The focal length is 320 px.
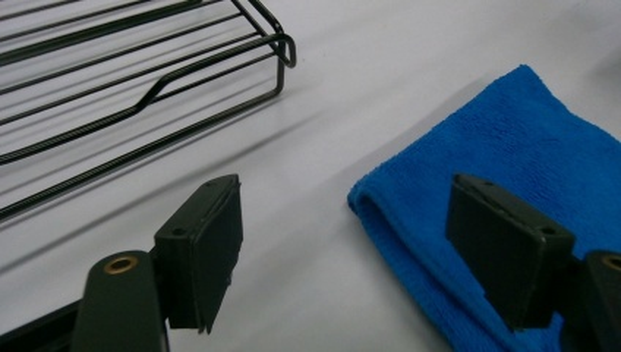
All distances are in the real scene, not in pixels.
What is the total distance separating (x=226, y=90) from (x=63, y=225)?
0.109 meters

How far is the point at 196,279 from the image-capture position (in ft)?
0.217

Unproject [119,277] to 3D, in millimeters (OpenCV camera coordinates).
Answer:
(-37, 19, 60)

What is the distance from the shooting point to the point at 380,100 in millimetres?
200

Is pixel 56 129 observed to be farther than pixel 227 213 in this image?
Yes

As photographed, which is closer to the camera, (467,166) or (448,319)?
(448,319)

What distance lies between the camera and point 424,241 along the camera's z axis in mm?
141

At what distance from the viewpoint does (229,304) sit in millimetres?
135

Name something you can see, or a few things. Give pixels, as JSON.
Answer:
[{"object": "black wire basket", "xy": [138, 96]}]

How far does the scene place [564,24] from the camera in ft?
0.848

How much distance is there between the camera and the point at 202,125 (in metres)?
0.177

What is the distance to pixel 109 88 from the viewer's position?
18.6 cm

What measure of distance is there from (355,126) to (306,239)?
0.245 feet

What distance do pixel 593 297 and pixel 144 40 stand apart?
24.8cm

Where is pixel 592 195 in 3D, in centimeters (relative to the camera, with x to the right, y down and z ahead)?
(14.1, 1.0, 15.8)

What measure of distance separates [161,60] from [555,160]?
235 mm

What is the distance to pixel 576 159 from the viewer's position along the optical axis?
0.544ft
